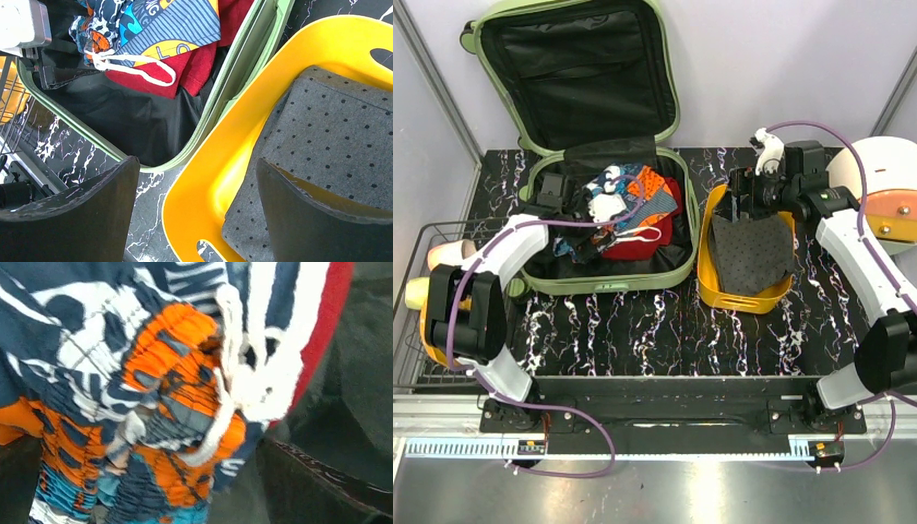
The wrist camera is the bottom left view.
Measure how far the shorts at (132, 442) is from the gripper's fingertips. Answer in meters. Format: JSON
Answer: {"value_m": 0.03}
